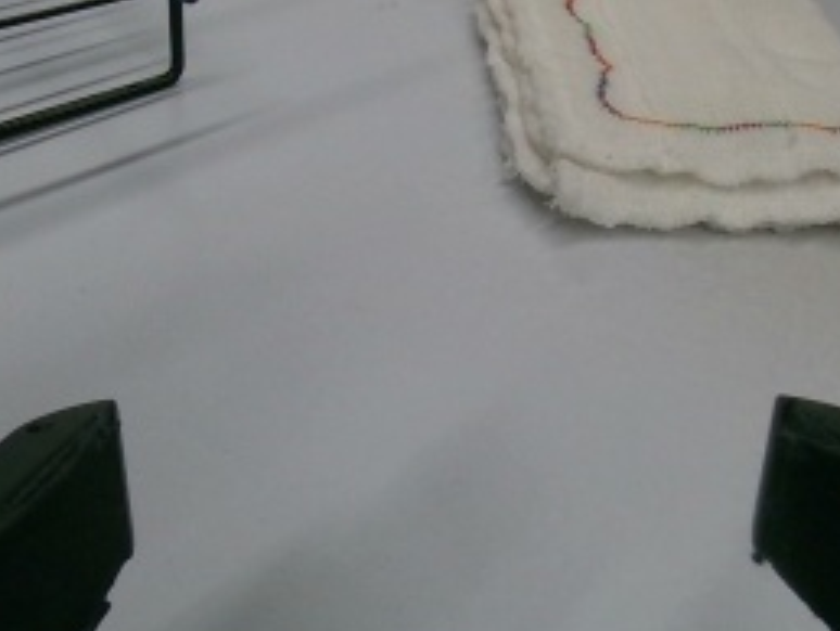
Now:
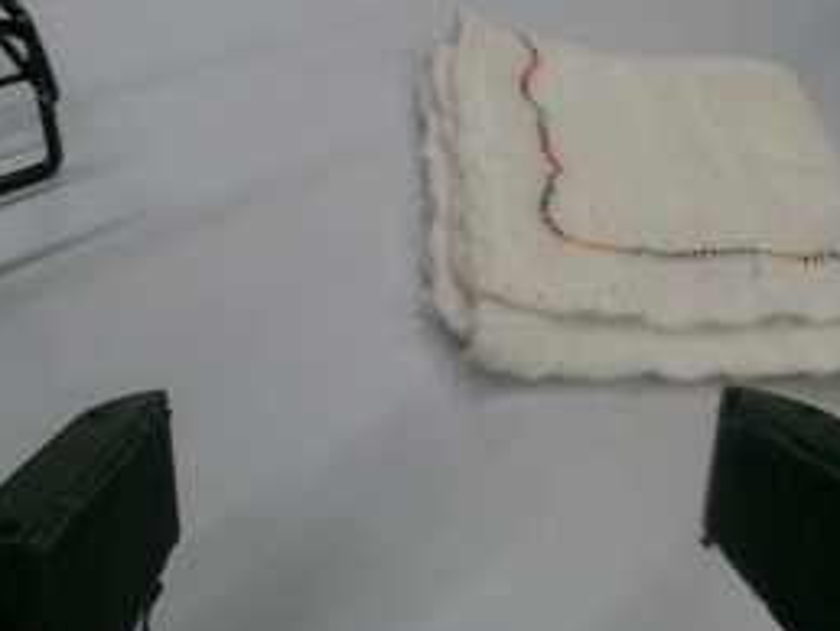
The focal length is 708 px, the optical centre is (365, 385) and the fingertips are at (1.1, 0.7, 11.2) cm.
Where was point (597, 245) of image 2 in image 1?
[651, 121]
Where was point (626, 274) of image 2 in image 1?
[679, 142]
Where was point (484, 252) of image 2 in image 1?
[558, 124]
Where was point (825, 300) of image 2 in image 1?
out of view
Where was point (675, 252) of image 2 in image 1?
[719, 126]
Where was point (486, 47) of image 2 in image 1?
out of view
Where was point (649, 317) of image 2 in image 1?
[703, 174]
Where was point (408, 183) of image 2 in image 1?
[477, 88]
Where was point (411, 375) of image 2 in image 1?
[499, 230]
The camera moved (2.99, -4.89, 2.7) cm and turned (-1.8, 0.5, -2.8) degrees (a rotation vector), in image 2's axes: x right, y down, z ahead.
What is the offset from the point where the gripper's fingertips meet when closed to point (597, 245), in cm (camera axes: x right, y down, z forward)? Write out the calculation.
In image 1: (651, 121)
Lens distortion: small
Without the rotation = (651, 121) rotated by (1.8, -0.5, 2.8) degrees = (660, 111)
Disparity in y = 111 - 245 = -134 px
Pixels from centre = 111 - 385 = -274 px
Depth = (focal length * move down - pixels from centre * move ahead) / disparity = (708 * (-4.89) - (-274) * 2.7) / (-134) = (-3462.12 - (-739.8)) / (-134) = -2722.32 / (-134) = 20.3 cm
Right of the camera = (x - centre x) * depth / focal length = (597 - 365) * 20.3 / 708 = 6.7 cm
Down from the camera = (y - centre y) * depth / focal length = (245 - 385) * 20.3 / 708 = -4.0 cm
Offset = (right, down, depth) - fingertips = (6.7, -4.0, 20.3) - (1.1, 0.7, 11.2) = (5.6, -4.7, 9.1) cm
If I closed now, would that point be between the fingertips? no
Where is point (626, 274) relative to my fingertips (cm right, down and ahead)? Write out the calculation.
In image 1: (679, 142)
Lens distortion: small
Without the rotation = (679, 142) rotated by (1.8, -0.5, 2.8) degrees = (687, 134)
Disparity in y = 134 - 274 = -140 px
Pixels from centre = 134 - 385 = -251 px
Depth = (focal length * move down - pixels from centre * move ahead) / disparity = (708 * (-4.89) - (-251) * 2.7) / (-140) = (-3462.12 - (-677.7)) / (-140) = -2784.42 / (-140) = 19.9 cm
Right of the camera = (x - centre x) * depth / focal length = (626 - 365) * 19.9 / 708 = 7.3 cm
Down from the camera = (y - centre y) * depth / focal length = (274 - 385) * 19.9 / 708 = -3.1 cm
Offset = (right, down, depth) - fingertips = (7.3, -3.1, 19.9) - (1.1, 0.7, 11.2) = (6.2, -3.8, 8.7) cm
If I closed now, would that point be between the fingertips? no
